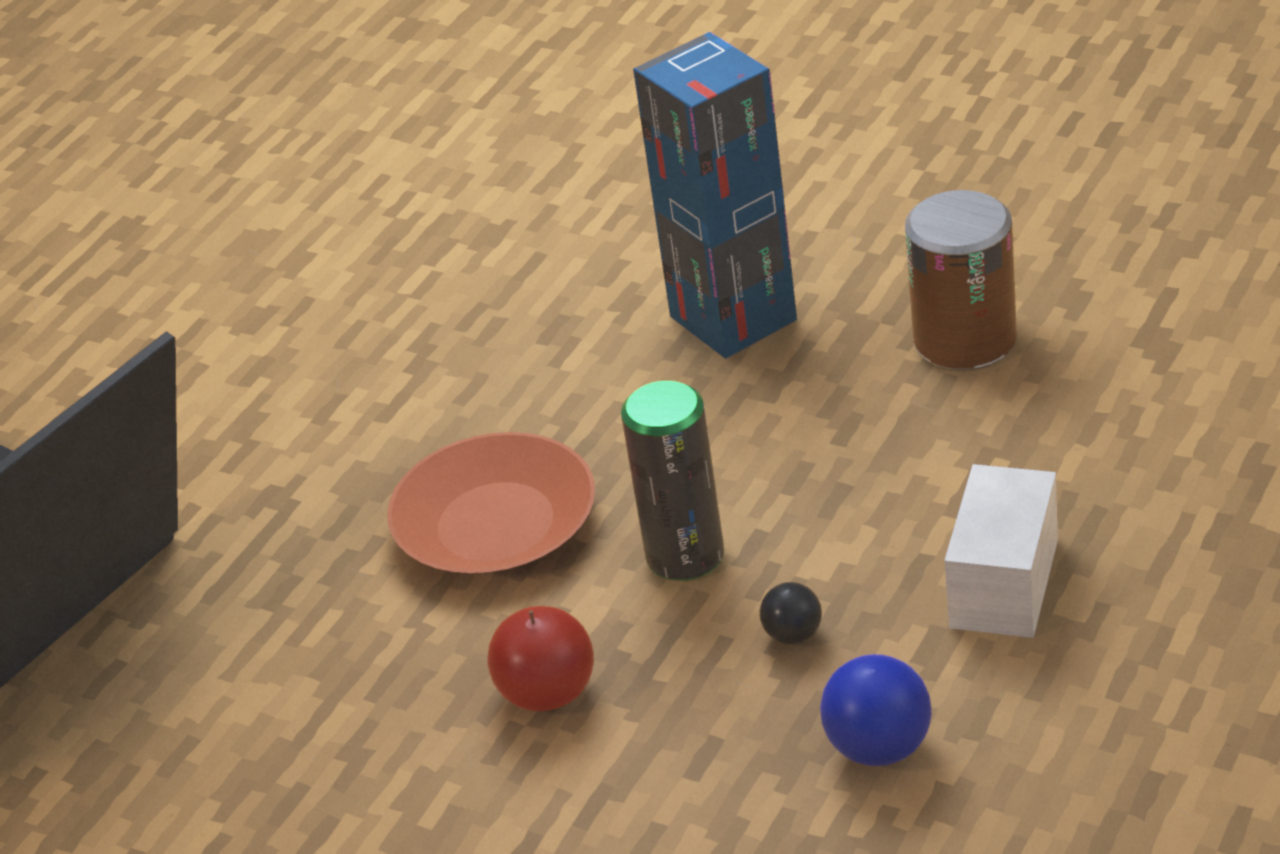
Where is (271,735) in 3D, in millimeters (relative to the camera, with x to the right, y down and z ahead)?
(-235, 196, 1643)

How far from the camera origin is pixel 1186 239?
75.56 inches

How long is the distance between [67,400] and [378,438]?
257 millimetres

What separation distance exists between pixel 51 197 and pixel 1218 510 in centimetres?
102.0

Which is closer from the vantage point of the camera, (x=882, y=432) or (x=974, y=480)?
(x=974, y=480)

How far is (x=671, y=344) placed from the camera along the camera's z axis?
190.0 cm

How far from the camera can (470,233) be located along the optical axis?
2042 mm

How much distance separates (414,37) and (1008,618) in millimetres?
920

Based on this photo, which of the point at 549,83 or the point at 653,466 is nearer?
the point at 653,466

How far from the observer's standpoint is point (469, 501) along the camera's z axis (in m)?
1.787

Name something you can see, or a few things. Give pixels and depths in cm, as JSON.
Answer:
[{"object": "block", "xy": [1002, 550], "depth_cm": 160.3}, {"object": "plate", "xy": [491, 502], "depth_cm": 178.3}]

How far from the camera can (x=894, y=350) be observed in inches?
73.31

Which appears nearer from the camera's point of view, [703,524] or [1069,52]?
[703,524]

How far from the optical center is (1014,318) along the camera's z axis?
1.831m

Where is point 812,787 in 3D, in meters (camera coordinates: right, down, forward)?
(0.104, 0.217, 1.552)

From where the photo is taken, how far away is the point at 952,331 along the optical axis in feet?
5.934

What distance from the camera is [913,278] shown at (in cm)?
180.6

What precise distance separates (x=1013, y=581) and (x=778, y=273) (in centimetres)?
36.4
